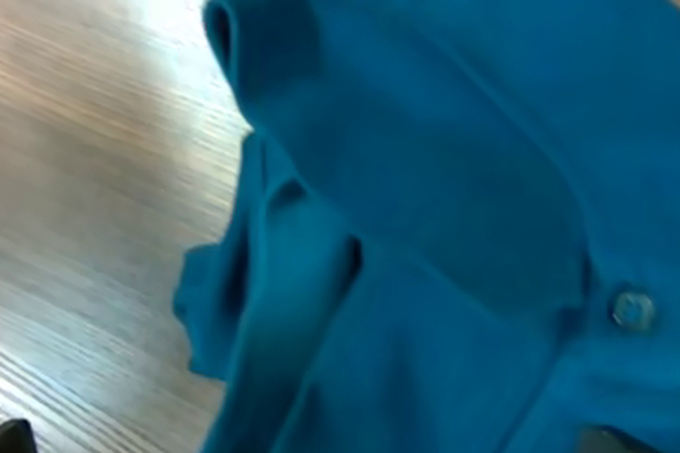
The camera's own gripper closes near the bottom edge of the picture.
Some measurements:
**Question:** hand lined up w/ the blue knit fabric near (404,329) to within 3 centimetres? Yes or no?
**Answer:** No.

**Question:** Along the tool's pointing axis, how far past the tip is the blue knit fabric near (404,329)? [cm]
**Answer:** 8.3

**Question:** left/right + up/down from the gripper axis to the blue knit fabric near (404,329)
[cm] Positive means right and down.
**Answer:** 2.6, 3.2

